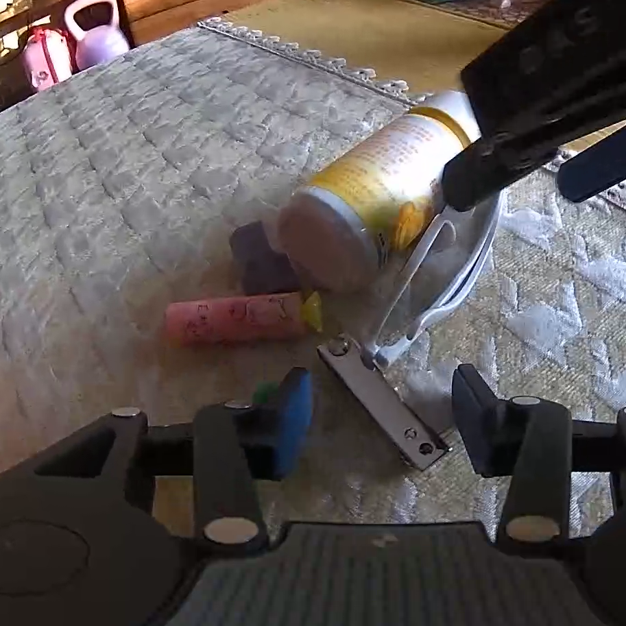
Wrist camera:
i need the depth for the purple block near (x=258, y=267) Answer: 20.7 cm
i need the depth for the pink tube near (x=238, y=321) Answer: 18.2 cm
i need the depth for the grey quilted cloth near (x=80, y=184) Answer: 29.0 cm
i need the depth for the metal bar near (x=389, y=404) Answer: 16.3 cm
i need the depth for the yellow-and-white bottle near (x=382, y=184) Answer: 18.7 cm
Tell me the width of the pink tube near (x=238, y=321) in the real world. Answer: 1.8 cm
